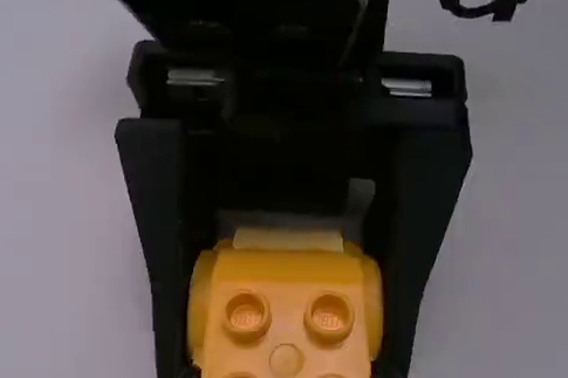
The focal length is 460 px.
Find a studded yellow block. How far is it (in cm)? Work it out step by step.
Position in the image: (287, 336)
Endpoints: (193, 362), (371, 362)
Apparent span = 371 − 193 = 178 px
True span ≈ 3.6 cm
Distance = focal length × true span ÷ apparent span = 460 × 3.6 ÷ 178 = 9.3 cm
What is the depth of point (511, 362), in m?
0.15
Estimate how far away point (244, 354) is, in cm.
8.9
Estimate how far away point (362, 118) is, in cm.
12.4
